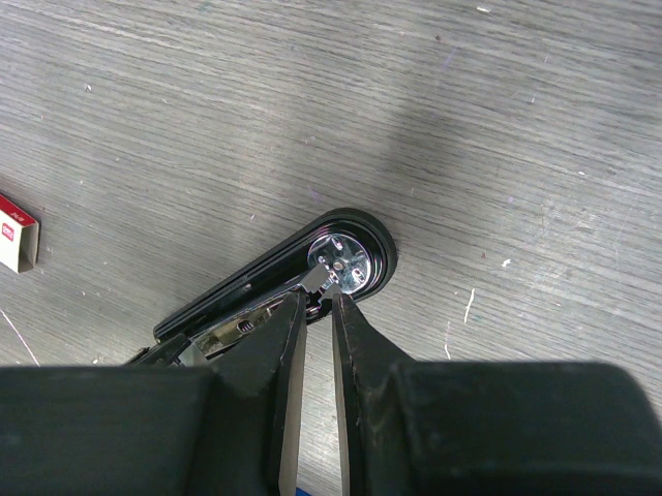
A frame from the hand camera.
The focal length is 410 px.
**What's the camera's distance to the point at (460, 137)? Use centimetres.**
14.9 centimetres or so.

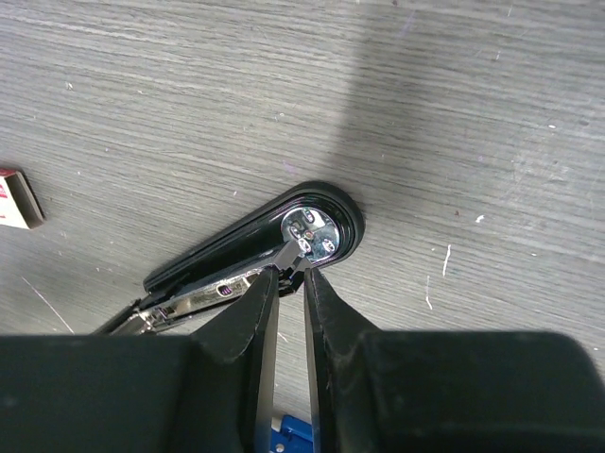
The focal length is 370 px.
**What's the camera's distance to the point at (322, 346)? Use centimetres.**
7.2 centimetres or so.

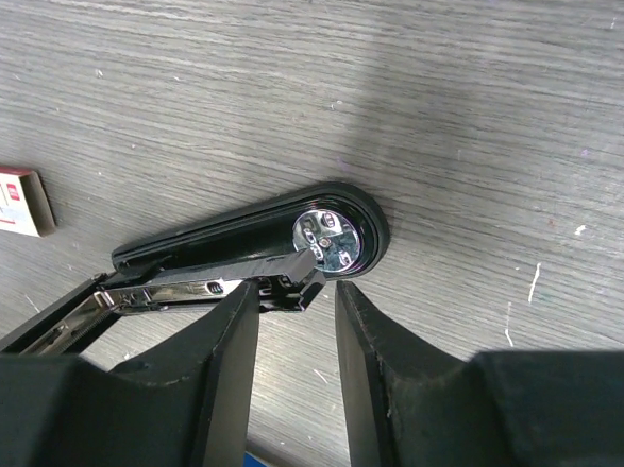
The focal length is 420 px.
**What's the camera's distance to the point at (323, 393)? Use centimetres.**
22.1 centimetres or so.

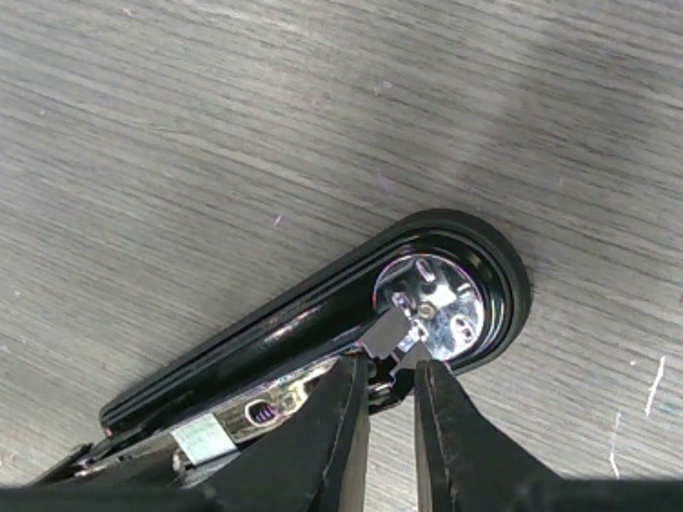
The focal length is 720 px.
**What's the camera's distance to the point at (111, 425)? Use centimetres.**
24.2 centimetres or so.

